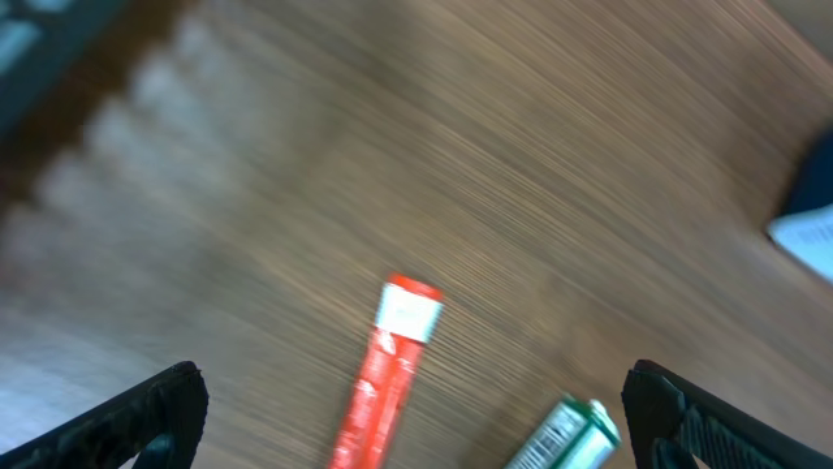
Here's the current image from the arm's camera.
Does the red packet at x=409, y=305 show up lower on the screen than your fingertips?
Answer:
No
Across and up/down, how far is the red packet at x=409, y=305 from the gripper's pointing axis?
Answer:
0.2 in to the left and 2.9 in down
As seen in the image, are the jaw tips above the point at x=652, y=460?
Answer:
Yes
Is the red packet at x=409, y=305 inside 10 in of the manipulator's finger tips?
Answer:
Yes
